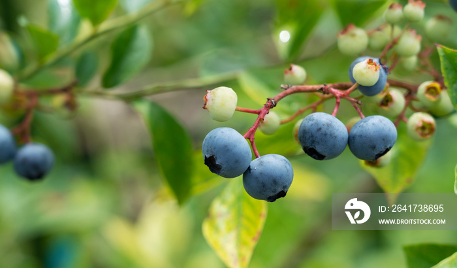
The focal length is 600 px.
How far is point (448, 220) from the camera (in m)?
0.24
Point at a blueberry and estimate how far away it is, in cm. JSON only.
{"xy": [226, 152], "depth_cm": 16.6}
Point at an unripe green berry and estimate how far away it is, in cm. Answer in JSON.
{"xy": [220, 103], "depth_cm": 17.3}
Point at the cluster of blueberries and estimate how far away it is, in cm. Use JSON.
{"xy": [310, 138], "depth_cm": 17.1}
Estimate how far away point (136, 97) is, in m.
0.26
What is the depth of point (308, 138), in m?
0.17
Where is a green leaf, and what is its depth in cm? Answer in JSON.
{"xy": [168, 146], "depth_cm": 24.7}
